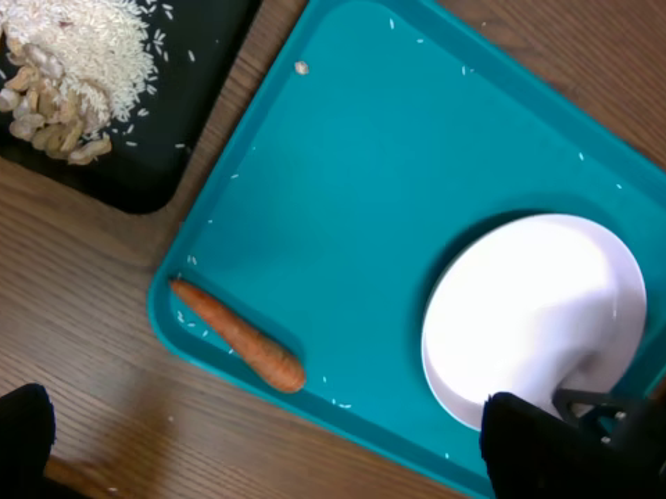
The white round plate near (x=534, y=325) is positioned to the gripper's right.
Ignoring sideways offset, the teal tray near (x=411, y=146) is ahead of the fingertips along the approach axis by 258 mm.
Measured along the approach axis, the fingertips are short of the carrot near (x=275, y=365) by 192 mm.
